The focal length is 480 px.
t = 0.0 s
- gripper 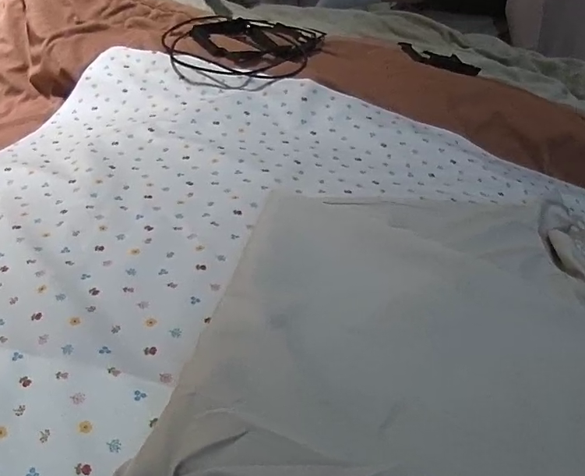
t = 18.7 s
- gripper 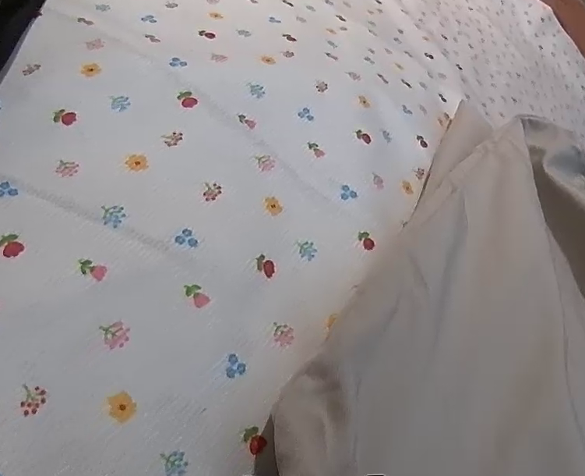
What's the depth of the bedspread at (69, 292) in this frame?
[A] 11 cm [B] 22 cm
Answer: [A]
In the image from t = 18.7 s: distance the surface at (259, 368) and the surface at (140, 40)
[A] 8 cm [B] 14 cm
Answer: [B]
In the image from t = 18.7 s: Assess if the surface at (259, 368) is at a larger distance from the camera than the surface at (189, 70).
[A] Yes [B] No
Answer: [B]
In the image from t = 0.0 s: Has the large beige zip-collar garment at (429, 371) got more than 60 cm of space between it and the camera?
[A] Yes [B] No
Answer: [B]
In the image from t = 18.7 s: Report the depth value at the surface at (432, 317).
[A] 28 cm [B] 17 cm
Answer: [B]
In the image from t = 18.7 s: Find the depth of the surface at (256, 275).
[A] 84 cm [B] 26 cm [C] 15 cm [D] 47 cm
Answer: [C]
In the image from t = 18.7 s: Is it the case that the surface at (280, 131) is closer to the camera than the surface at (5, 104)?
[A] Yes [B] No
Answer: [B]
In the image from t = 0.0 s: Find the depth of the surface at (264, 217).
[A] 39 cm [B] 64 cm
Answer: [A]
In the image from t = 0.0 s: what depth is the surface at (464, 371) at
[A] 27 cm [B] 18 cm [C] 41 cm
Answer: [A]
